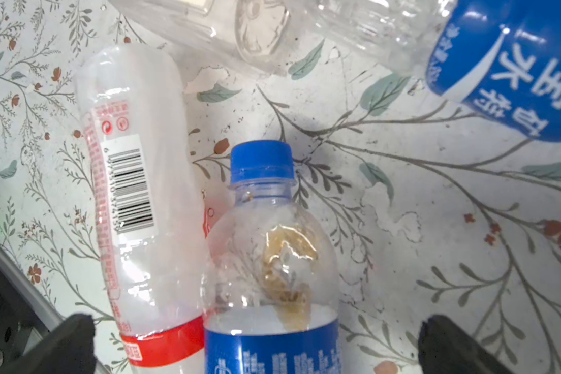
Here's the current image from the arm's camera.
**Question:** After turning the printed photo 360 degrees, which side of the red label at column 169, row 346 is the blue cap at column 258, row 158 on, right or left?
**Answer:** right

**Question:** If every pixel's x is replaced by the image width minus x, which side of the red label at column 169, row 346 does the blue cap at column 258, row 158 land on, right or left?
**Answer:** left

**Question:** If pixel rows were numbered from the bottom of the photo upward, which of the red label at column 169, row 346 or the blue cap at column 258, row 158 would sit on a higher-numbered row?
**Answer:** the blue cap

